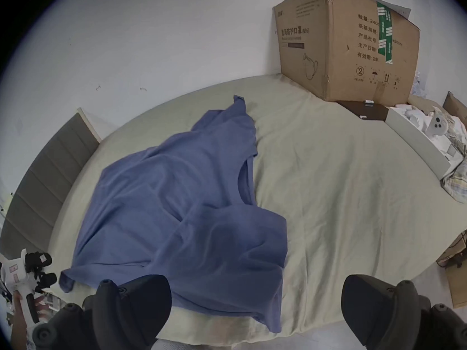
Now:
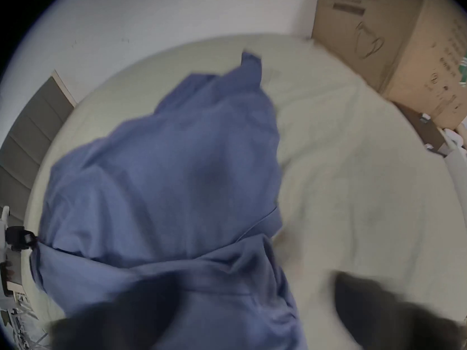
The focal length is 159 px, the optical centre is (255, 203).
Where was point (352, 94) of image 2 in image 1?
[300, 104]
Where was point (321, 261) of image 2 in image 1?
[280, 166]
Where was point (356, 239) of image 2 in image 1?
[298, 158]
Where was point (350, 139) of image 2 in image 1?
[294, 125]
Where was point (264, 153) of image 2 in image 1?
[249, 137]
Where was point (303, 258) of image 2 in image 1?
[271, 166]
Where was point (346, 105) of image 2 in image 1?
[294, 111]
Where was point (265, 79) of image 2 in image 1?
[248, 109]
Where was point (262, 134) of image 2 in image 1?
[248, 131]
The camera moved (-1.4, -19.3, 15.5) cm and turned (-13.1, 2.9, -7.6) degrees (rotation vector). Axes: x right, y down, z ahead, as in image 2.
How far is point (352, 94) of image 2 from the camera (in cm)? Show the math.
Match in image 1: (300, 104)
Lens distortion: too large to triangulate
Estimated depth ~ 23.7 cm
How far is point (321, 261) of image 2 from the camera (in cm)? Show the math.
Match in image 1: (280, 166)
Lens distortion: too large to triangulate
Estimated depth ~ 13.9 cm
